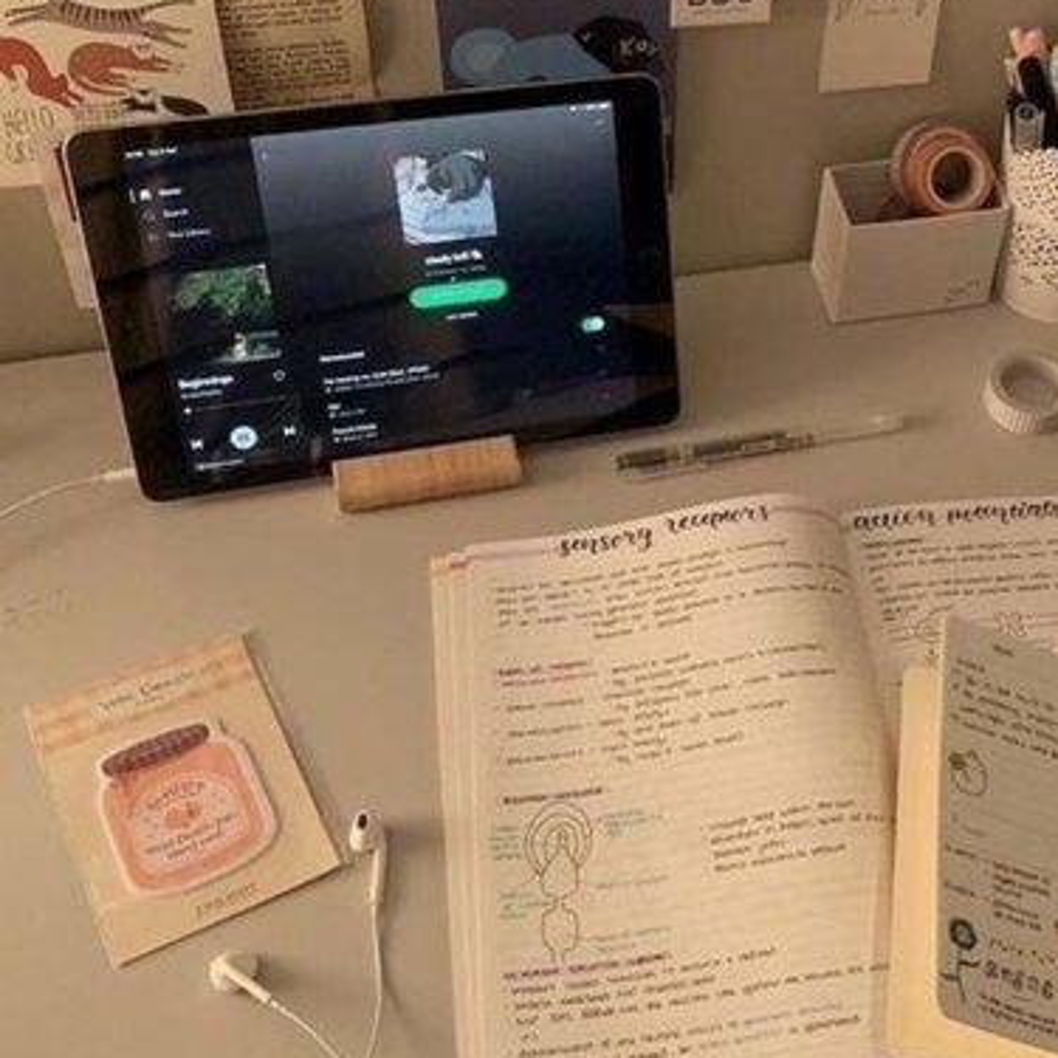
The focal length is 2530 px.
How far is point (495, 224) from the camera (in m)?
1.043
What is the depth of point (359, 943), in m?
0.937
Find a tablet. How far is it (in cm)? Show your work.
Position in the image: (382, 275)
Edge pixels: (100, 308), (664, 246)
Span in pixels = √((664 − 100)² + (308 − 246)²) = 567 px
Real span ≈ 23.3 cm
Distance = focal length × real span / span in pixels = 2530 × 23.3 / 567 = 104.0 cm
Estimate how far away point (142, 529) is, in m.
1.052
